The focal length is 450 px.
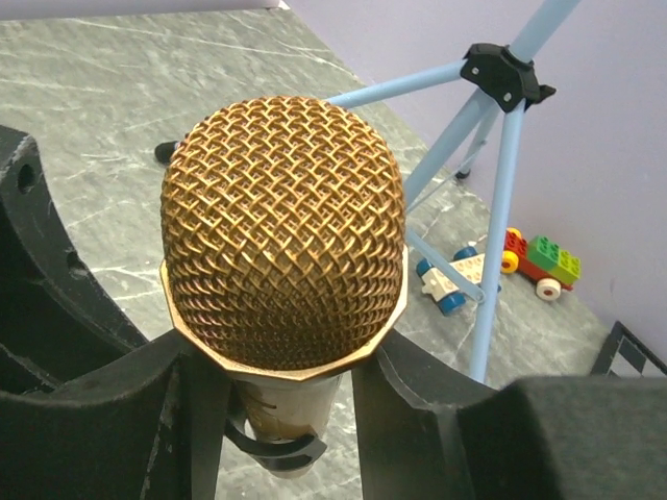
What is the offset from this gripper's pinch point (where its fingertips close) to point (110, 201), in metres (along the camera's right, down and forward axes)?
(-0.193, -0.063, 0.258)

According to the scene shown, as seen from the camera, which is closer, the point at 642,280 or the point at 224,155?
the point at 224,155

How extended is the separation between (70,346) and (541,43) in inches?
13.82

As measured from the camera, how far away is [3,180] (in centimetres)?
9.9

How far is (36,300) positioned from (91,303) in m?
0.02

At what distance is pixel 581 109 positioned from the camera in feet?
1.79

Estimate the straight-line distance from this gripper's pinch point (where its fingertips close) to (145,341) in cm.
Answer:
5.4

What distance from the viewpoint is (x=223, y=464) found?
323 mm

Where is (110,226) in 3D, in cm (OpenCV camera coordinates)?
(-19.9, -2.1, 39.3)

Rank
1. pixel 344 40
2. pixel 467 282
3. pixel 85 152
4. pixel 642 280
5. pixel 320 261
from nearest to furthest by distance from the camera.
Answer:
pixel 320 261 < pixel 467 282 < pixel 85 152 < pixel 642 280 < pixel 344 40

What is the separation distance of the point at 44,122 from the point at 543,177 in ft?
1.92

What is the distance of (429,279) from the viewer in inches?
19.49

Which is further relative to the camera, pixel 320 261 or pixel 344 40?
pixel 344 40

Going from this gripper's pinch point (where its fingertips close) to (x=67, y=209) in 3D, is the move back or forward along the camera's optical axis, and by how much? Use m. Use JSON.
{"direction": "forward", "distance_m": 0.235}

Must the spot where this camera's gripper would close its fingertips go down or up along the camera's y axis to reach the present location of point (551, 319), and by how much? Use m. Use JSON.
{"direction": "down", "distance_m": 0.068}

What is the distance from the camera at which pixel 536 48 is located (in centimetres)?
33.2

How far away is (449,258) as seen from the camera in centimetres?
55.9

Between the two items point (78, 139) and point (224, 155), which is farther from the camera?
point (78, 139)

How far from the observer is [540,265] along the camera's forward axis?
0.57m

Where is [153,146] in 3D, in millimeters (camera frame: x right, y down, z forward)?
(-190, -109, 466)

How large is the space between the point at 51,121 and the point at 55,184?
0.273 feet

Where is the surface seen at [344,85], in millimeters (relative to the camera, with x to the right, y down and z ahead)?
(16, -252, 693)

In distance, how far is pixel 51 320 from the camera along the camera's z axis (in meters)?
0.13

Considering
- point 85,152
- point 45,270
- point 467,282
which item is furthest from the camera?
point 85,152

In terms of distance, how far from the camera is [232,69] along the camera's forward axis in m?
0.60

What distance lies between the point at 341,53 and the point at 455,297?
463mm

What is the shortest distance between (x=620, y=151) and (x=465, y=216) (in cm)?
18.9
